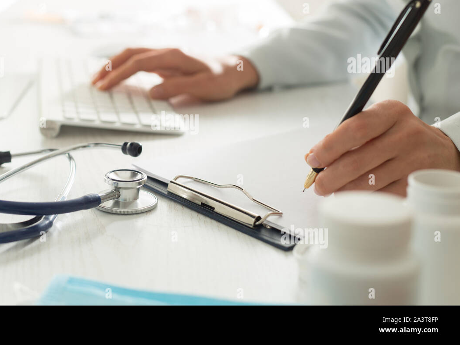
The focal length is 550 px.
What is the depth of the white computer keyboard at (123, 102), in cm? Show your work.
Edges: (39, 120), (181, 117)
Physical size ≈ 19.5 cm
Size in pixels = √((181 - 39)² + (120 - 117)²) = 142 px
Distance = focal length · physical size / size in pixels = 550 · 19.5 / 142 = 75.5 cm
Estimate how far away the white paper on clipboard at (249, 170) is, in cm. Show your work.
Edges: (139, 162), (331, 129)
Physical size ≈ 19.4 cm
Size in pixels = √((331 - 139)² + (162 - 129)²) = 195 px
Distance = focal length · physical size / size in pixels = 550 · 19.4 / 195 = 54.7 cm
